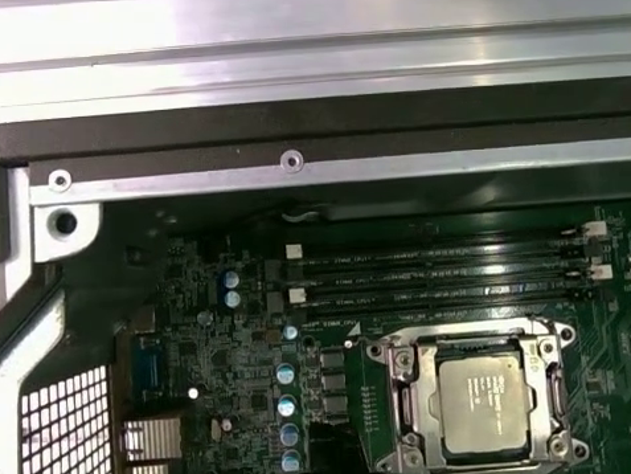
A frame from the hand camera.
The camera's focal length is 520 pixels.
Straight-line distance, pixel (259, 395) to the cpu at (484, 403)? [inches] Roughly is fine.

about 4 in

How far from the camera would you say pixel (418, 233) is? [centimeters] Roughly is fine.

about 26 cm

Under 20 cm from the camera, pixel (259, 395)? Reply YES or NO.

NO

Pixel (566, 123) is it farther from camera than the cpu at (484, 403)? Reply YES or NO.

NO

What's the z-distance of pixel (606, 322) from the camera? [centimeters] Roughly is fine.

about 26 cm

